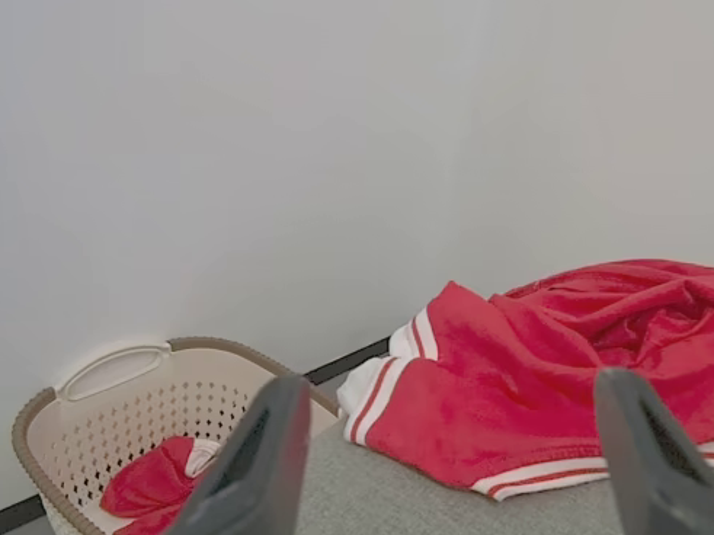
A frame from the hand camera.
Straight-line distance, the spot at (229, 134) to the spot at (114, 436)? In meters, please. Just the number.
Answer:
0.327
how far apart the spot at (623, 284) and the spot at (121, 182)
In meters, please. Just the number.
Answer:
0.439
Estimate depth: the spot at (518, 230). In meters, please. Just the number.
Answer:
0.904
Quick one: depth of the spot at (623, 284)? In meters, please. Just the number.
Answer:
0.453
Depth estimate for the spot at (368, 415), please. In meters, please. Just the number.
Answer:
0.381
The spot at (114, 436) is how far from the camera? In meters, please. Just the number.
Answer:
0.755
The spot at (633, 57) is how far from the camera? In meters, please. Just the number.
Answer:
0.739
